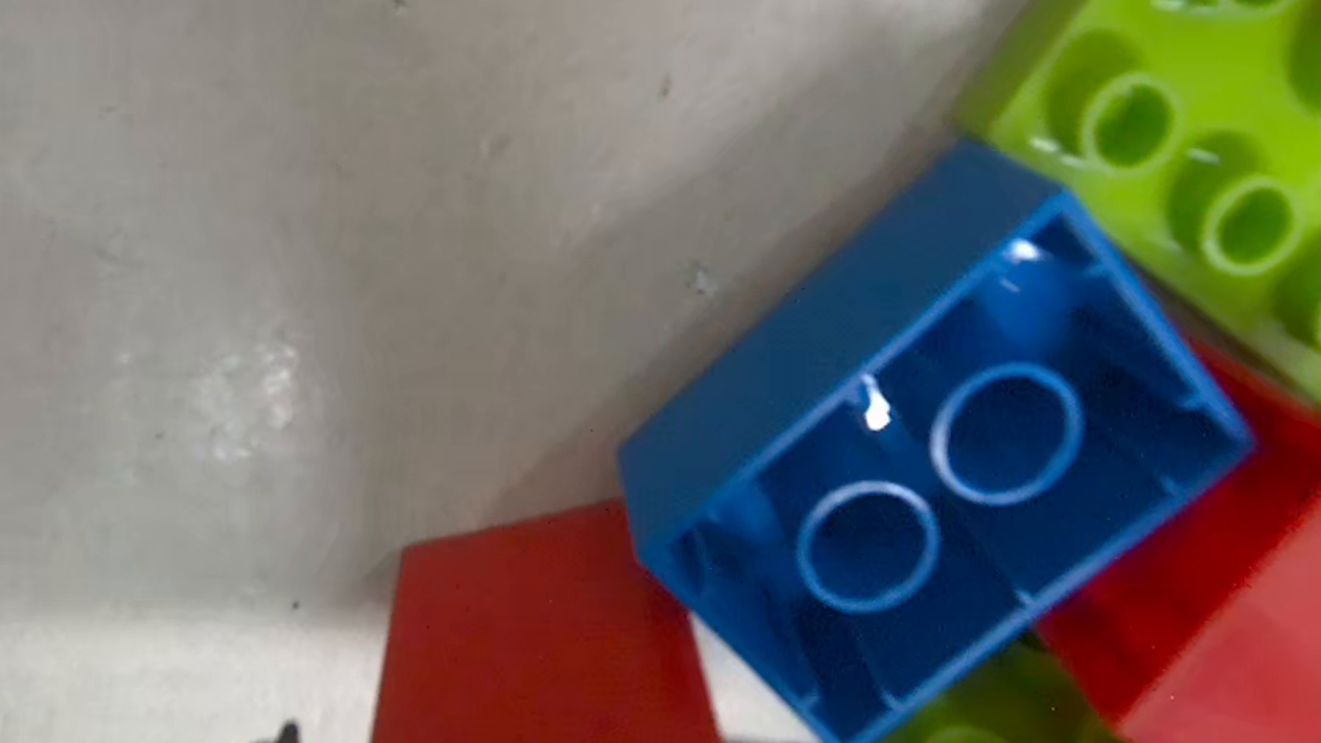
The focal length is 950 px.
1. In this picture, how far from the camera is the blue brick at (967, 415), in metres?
0.091 metres.
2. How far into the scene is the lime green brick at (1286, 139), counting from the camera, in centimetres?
9.2 centimetres.
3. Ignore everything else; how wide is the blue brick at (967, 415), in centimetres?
4.8 centimetres.
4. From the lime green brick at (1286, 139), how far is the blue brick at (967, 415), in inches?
1.6 inches.
